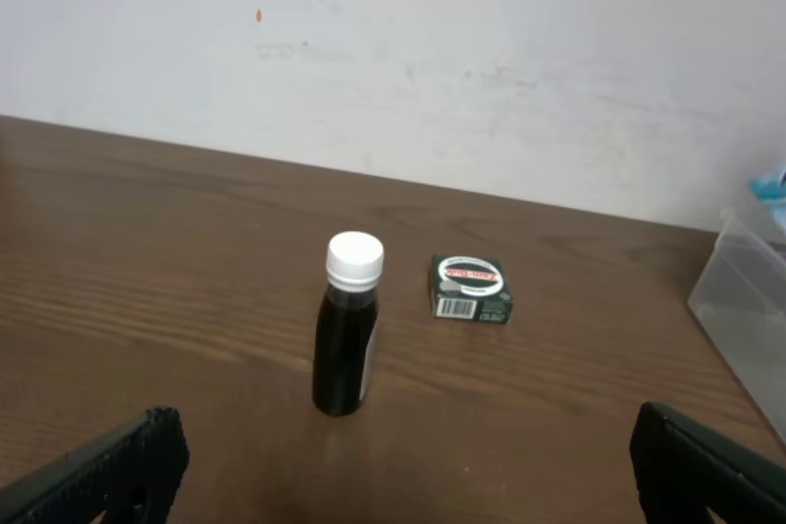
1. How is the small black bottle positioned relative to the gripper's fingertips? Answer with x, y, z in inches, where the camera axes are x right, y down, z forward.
(-1.0, -0.1, 6.4)
